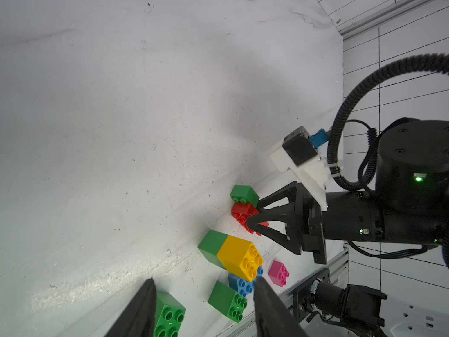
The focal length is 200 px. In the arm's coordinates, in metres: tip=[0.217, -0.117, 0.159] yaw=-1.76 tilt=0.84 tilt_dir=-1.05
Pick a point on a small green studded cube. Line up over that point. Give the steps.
Small green studded cube: pixel (171, 311)
Going straight down, the gripper lands at: (197, 286)
Offset right in the image ≈ 0.050 m, after correcting for the viewing angle (in raw pixels, the point is left of the landing spot)
Offset up in the image ≈ -0.076 m
Image right, in the arm's axes = (cos(yaw), sin(yaw)) = (cos(-1.76), sin(-1.76)) = (-0.188, -0.982)
Image up, in the arm's axes = (-sin(yaw), cos(yaw)) = (0.982, -0.188)
Move = offset right × image right + offset up × image up = 0.050 × (-0.188, -0.982) + (-0.076) × (0.982, -0.188) = (-0.084, -0.035) m
Target = tip + move = (0.217, -0.117) + (-0.084, -0.035) = (0.133, -0.152) m
Length of the move = √((-0.084)² + (-0.035)²) = 0.091 m
Lined up before the move (within 0.02 m)? 0.091 ≥ 0.02, so no
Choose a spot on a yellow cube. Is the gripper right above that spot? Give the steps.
Yellow cube: pixel (238, 256)
Going straight down, the gripper lands at: (197, 286)
Offset right in the image ≈ 0.123 m
Offset up in the image ≈ -0.031 m, after correcting for the viewing angle (in raw pixels, the point is above the landing spot)
Image right, in the arm's axes = (cos(yaw), sin(yaw)) = (cos(-1.76), sin(-1.76)) = (-0.188, -0.982)
Image up, in the arm's axes = (-sin(yaw), cos(yaw)) = (0.982, -0.188)
Move = offset right × image right + offset up × image up = 0.123 × (-0.188, -0.982) + (-0.031) × (0.982, -0.188) = (-0.054, -0.115) m
Target = tip + move = (0.217, -0.117) + (-0.054, -0.115) = (0.163, -0.232) m
Length of the move = √((-0.054)² + (-0.115)²) = 0.127 m
Lined up (within 0.02 m)? 0.127 ≥ 0.02, so no
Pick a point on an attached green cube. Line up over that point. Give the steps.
Attached green cube: pixel (211, 243)
Going straight down, the gripper lands at: (197, 286)
Offset right in the image ≈ 0.127 m
Offset up in the image ≈ -0.030 m, after correcting for the viewing angle (in raw pixels, the point is above the landing spot)
Image right, in the arm's axes = (cos(yaw), sin(yaw)) = (cos(-1.76), sin(-1.76)) = (-0.188, -0.982)
Image up, in the arm's axes = (-sin(yaw), cos(yaw)) = (0.982, -0.188)
Move = offset right × image right + offset up × image up = 0.127 × (-0.188, -0.982) + (-0.030) × (0.982, -0.188) = (-0.053, -0.119) m
Target = tip + move = (0.217, -0.117) + (-0.053, -0.119) = (0.164, -0.236) m
Length of the move = √((-0.053)² + (-0.119)²) = 0.130 m
Lined up before the move (within 0.02 m)? 0.130 ≥ 0.02, so no
